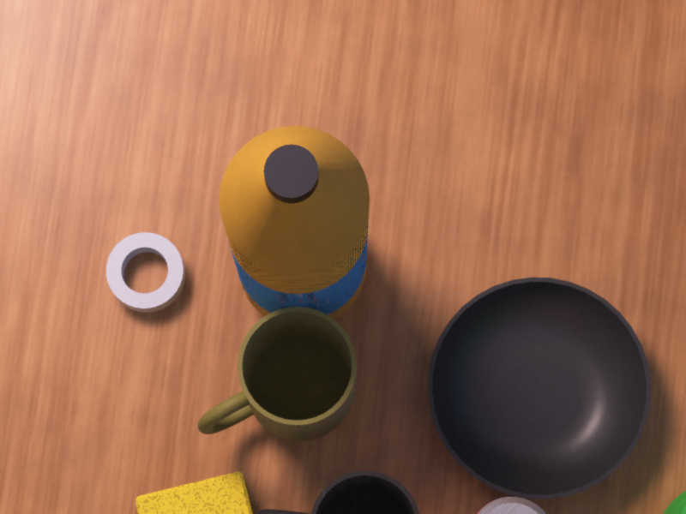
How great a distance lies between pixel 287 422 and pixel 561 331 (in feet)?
0.738

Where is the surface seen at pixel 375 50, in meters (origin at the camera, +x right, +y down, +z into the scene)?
(0.023, -0.145, 1.525)

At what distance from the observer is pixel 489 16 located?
1529mm

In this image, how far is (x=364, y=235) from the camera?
51.31 inches

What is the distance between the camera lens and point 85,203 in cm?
150.6

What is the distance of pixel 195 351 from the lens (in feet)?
4.883

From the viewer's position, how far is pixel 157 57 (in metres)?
1.524

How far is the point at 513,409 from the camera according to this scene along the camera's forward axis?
1.477 meters

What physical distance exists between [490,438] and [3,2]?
18.03 inches

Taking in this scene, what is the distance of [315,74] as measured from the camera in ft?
4.992

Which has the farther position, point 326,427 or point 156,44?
point 156,44

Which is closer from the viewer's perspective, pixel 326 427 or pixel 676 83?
pixel 326 427

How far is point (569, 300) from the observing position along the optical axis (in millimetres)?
1472

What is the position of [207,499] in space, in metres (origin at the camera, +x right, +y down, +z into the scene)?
(-0.089, 0.161, 1.437)

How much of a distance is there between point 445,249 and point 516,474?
6.42 inches

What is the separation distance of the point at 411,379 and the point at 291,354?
8.3 centimetres
